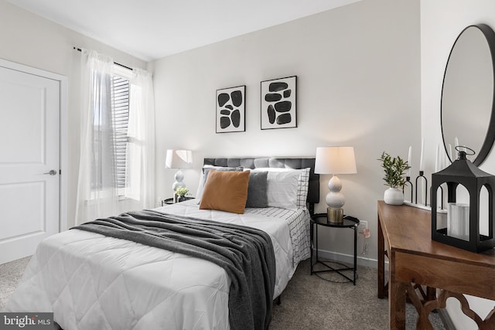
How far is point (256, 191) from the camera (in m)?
2.561
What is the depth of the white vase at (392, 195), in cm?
189.7
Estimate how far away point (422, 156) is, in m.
1.951
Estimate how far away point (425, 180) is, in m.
2.043
